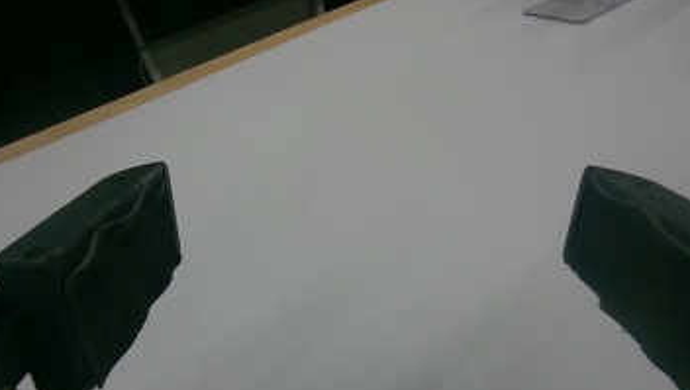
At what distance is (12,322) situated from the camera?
0.197ft

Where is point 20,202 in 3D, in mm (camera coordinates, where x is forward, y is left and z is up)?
(282, 219, -5)

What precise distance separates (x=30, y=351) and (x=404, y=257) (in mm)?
144

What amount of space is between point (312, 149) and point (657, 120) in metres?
0.195

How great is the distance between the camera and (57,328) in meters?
0.062

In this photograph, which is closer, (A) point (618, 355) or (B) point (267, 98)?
(A) point (618, 355)

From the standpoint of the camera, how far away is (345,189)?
0.232 metres

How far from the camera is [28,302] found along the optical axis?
6.0cm

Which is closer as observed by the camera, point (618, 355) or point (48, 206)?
point (618, 355)

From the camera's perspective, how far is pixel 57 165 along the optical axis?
31.7 cm

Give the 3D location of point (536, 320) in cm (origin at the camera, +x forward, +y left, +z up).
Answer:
(15.3, -6.9, -4.5)

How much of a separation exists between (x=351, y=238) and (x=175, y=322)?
8.6 cm

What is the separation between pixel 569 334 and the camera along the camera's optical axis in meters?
0.147

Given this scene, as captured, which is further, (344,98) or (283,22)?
(283,22)

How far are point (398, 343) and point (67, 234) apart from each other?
4.70 inches

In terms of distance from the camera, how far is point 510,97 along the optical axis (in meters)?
0.279

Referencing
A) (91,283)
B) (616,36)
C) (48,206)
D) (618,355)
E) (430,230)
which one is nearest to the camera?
(91,283)

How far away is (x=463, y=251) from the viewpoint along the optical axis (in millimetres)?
183

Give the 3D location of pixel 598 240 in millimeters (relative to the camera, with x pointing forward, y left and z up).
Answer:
(83, -50, -9)

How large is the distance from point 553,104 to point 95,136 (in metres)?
0.345

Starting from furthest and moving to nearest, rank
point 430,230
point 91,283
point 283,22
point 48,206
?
point 283,22 > point 48,206 > point 430,230 > point 91,283

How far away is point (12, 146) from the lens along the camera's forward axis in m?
0.401

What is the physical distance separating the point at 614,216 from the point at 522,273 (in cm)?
9.7
